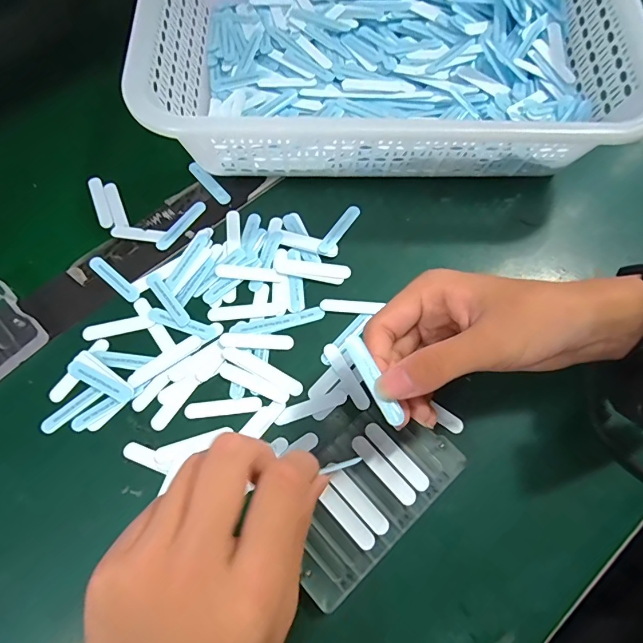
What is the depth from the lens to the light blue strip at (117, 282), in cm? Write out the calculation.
Edge pixels: (90, 259), (137, 299)
Real size parallel to the image plane ~ 4.6 cm
Size in the image = sqrt((137 - 90)**2 + (299 - 259)**2) = 62 px
Focal length ~ 430 px
Distance = focal length * real size / size in the image = 430 * 4.6 / 62 = 31.9 cm
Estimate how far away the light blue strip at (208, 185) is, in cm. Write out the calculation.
Edge pixels: (190, 163), (229, 203)
Real size parallel to the image plane ~ 4.5 cm
Size in the image = sqrt((229 - 190)**2 + (203 - 163)**2) = 56 px
Distance = focal length * real size / size in the image = 430 * 4.5 / 56 = 34.6 cm
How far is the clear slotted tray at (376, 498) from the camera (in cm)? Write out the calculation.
Edge pixels: (445, 435), (303, 590)
Real size parallel to the image plane ~ 13.0 cm
Size in the image = sqrt((445 - 303)**2 + (590 - 435)**2) = 210 px
Distance = focal length * real size / size in the image = 430 * 13.0 / 210 = 26.6 cm
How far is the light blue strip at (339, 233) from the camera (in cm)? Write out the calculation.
Edge pixels: (355, 205), (322, 255)
Real size parallel to the image plane ~ 4.6 cm
Size in the image = sqrt((355 - 322)**2 + (255 - 205)**2) = 60 px
Distance = focal length * real size / size in the image = 430 * 4.6 / 60 = 33.0 cm
